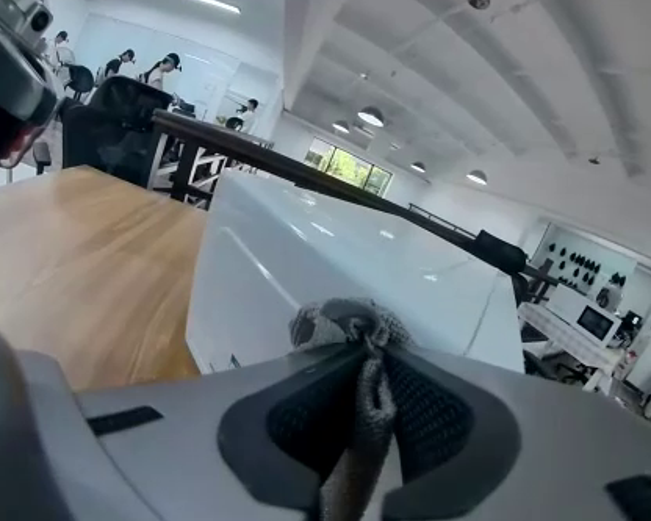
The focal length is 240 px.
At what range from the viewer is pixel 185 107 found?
4030mm

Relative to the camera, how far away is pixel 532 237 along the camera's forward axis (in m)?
4.043

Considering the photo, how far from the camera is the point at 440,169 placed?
5.952 meters

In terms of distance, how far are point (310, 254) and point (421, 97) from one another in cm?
572.4

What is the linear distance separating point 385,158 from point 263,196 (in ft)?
21.819

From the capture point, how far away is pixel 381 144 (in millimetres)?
5868

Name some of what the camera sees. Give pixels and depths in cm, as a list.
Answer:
- grey cloth (348, 332): 11.0 cm

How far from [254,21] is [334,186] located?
16.755 ft

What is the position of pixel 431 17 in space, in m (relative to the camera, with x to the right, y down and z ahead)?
(1.312, -3.449, 2.096)

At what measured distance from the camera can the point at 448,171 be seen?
5866 millimetres

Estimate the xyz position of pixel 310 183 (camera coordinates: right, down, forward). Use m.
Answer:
(-0.067, -0.309, 0.942)

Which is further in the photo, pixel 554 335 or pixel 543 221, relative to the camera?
pixel 543 221

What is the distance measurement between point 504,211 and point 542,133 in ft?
6.863

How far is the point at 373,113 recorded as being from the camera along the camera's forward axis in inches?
149.50

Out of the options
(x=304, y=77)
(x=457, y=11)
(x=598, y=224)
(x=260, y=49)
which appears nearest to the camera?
(x=457, y=11)

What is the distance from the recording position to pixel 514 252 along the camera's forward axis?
106.9 centimetres

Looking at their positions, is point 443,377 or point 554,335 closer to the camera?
point 443,377

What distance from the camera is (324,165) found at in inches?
233.39
